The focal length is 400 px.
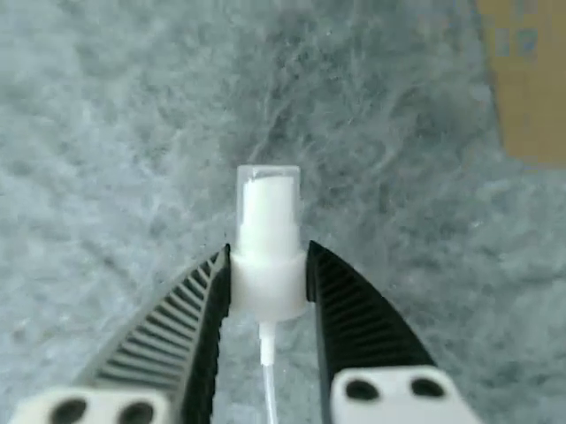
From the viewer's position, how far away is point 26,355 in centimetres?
16.3

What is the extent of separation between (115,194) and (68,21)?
5.9cm

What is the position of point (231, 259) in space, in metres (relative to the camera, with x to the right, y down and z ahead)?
(-0.016, 0.014, 0.126)

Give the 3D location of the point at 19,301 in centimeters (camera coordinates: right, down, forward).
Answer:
(-10.2, 3.4, 15.6)

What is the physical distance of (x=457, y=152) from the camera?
0.14m

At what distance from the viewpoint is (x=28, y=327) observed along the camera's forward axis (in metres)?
0.16

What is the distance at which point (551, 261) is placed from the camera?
148 mm

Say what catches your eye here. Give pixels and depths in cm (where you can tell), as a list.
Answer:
- clear cap [267,239]
- thin white dip tube [266,372]: 15.3 cm

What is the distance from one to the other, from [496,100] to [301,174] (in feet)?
0.23

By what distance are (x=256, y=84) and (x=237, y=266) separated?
61 mm

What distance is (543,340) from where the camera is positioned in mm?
156

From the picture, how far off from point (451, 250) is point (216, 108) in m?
0.10

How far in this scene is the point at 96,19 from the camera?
13.1cm

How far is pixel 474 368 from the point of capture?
15.9 centimetres

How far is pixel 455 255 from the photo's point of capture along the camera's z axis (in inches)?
5.82
